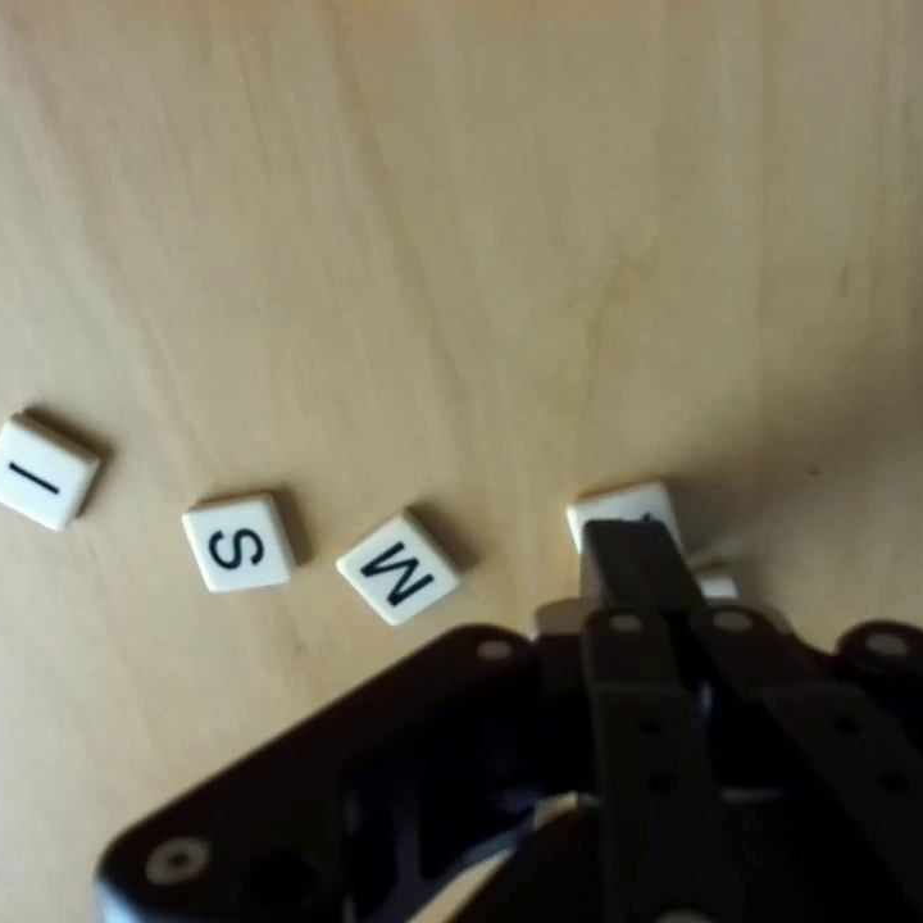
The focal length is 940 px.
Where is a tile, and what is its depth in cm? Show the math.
Pixel: (235, 527)
Edge pixels: (193, 551), (286, 536)
Apparent size = √((286 - 193)² + (551 - 536)²) = 94 px
Physical size ≈ 1.9 cm
Distance = focal length × physical size / apparent size = 940 × 1.9 / 94 = 19.0 cm
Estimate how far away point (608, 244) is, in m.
0.16
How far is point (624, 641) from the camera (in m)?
0.12
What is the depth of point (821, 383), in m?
0.16
